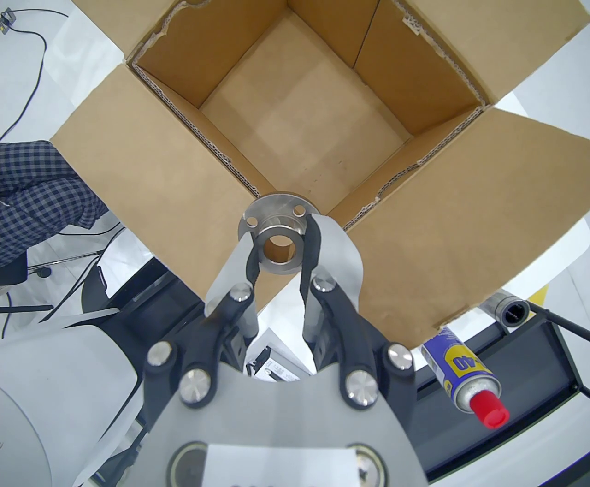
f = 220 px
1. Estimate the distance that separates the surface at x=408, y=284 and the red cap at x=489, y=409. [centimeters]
22 cm
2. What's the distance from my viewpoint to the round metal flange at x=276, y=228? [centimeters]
12 cm
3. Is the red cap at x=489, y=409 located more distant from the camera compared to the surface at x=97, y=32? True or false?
false
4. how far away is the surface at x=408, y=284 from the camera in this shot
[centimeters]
18 cm
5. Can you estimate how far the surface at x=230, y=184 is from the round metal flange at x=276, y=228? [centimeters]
14 cm
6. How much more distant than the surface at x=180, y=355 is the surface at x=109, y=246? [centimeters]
67 cm
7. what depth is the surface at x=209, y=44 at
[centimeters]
28 cm
